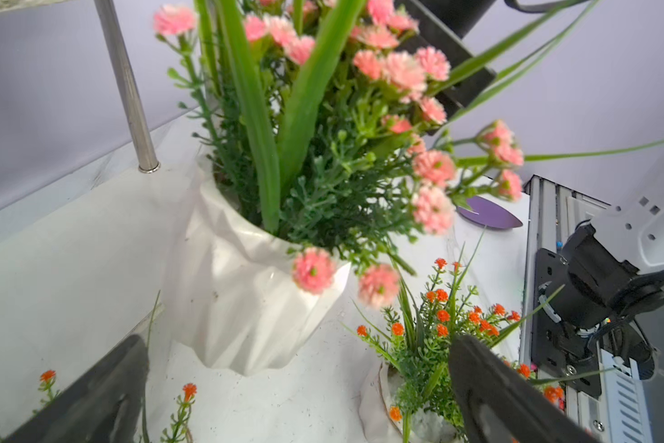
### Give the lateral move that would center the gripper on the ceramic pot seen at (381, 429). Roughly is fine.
Right by 3 in.

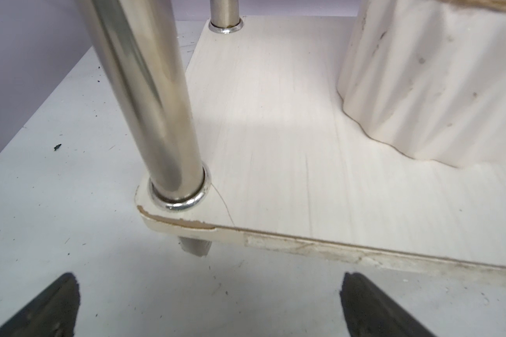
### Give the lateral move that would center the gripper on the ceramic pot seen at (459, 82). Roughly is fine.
Right by 4 in.

